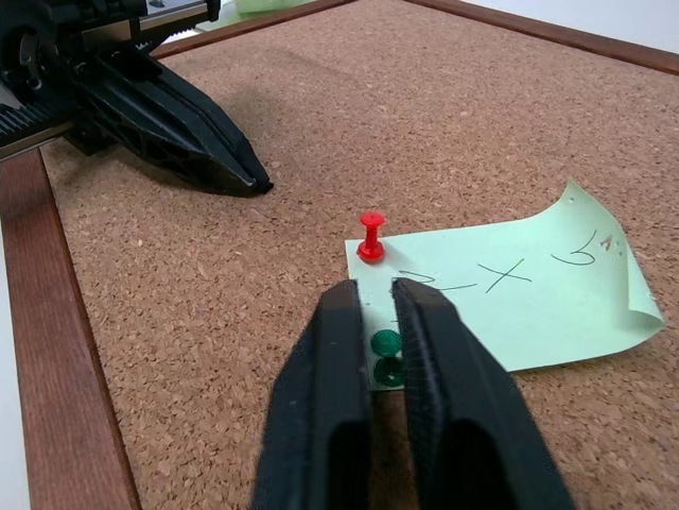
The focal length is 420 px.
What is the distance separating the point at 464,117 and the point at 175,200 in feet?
0.409

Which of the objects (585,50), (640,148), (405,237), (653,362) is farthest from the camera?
(585,50)

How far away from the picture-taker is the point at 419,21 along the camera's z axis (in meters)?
0.272

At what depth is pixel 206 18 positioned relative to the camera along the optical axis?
0.186 meters

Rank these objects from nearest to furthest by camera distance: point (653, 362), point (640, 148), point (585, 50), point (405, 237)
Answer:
1. point (653, 362)
2. point (405, 237)
3. point (640, 148)
4. point (585, 50)

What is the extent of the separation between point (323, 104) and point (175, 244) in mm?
103

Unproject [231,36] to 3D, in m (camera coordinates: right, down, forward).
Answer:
(-0.069, -0.146, 0.279)

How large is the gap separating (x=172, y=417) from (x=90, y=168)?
12.7cm

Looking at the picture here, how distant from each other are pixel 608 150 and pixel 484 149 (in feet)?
0.149

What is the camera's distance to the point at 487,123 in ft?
0.578

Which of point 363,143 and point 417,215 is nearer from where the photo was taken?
point 417,215

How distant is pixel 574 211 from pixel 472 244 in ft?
0.123

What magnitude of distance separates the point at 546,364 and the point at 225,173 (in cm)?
11.6

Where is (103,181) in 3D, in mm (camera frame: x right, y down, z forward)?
(-93, -29, 168)

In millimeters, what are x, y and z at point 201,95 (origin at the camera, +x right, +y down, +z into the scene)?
(-50, -60, 157)

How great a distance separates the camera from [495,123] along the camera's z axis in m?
0.176

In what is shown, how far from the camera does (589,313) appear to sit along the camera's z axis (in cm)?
10.7

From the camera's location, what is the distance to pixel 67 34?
0.138m

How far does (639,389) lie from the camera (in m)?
0.093

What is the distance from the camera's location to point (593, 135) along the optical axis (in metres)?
0.164

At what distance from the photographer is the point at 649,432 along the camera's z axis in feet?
0.286

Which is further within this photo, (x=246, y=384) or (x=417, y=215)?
(x=417, y=215)
